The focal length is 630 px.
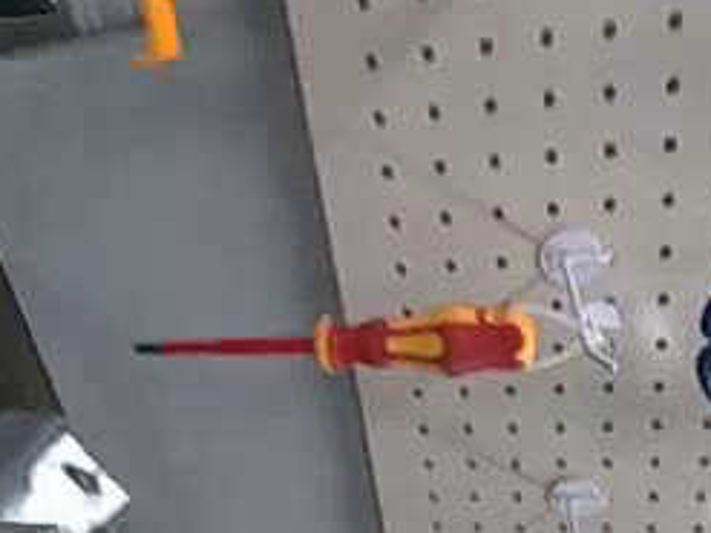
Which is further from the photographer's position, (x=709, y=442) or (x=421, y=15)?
(x=709, y=442)

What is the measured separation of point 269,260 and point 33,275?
18.3cm

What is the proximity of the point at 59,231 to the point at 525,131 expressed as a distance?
31.8cm

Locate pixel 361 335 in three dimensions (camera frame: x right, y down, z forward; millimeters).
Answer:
(3, 32, 291)

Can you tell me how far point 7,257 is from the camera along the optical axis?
0.457 metres

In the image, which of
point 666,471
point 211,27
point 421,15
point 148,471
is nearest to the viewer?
point 421,15

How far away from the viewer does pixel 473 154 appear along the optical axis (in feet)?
1.075

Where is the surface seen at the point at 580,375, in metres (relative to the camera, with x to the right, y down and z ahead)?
(0.135, 0.066, 0.369)

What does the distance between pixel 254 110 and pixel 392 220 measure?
10.5cm

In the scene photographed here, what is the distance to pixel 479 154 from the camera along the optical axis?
1.072 feet

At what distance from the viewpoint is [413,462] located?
1.382 feet

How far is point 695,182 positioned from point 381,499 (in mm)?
290

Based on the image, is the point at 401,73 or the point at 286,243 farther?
the point at 286,243

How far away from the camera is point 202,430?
48.5 centimetres

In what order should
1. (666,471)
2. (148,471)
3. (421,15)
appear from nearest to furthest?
(421,15), (666,471), (148,471)

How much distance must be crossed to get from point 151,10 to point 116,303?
251 mm

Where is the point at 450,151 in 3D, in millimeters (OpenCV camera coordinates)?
(50, -61, 329)

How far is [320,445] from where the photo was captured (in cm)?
46.6

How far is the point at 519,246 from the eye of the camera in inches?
13.51

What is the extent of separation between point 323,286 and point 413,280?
7.1 cm

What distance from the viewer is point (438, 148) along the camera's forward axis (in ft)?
1.084

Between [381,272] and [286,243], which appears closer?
[381,272]

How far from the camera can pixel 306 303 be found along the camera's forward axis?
1.376 feet
